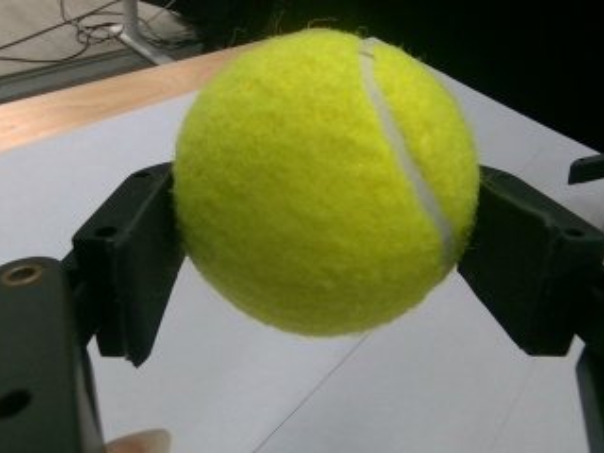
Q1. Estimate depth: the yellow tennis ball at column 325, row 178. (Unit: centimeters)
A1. 7 centimeters

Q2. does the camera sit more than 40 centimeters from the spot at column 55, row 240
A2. No

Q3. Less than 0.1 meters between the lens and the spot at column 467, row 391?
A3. No

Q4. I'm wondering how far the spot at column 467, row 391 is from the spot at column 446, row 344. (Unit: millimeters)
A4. 32 millimeters

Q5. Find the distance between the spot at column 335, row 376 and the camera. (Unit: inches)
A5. 10 inches

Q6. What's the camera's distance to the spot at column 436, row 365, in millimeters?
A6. 265 millimeters

